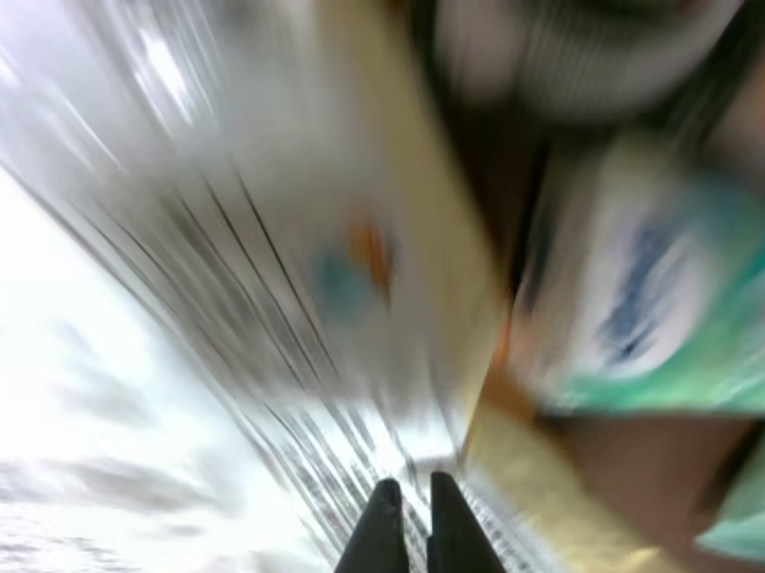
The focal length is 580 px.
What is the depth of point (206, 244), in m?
0.12
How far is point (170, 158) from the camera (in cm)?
10.8
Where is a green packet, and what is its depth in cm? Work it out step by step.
Location: (696, 282)
Endpoints: (665, 408), (724, 179)
Apparent size = √((724 − 665)² + (408 − 179)²) = 236 px
True size ≈ 5.7 cm
Distance = focal length × true size ÷ apparent size = 580 × 5.7 ÷ 236 = 14.0 cm
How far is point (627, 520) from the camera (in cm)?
17.4
